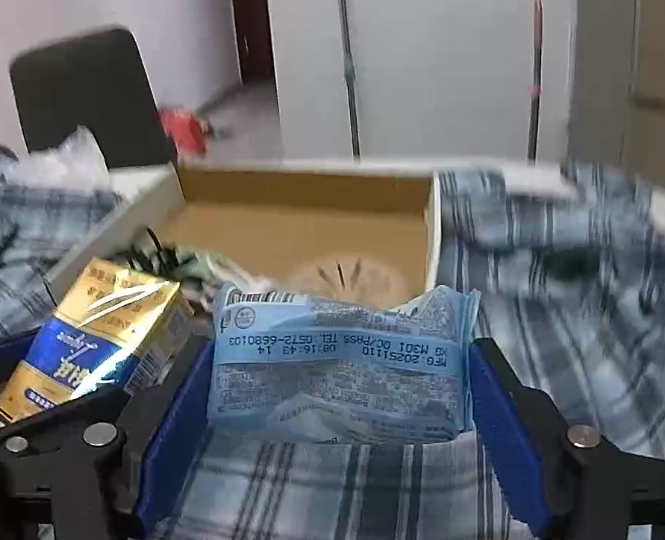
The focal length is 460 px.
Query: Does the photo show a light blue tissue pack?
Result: Yep
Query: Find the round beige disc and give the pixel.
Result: 346,276
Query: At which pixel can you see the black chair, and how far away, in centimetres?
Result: 85,108, 96.6cm
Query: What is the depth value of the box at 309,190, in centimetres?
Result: 38.3
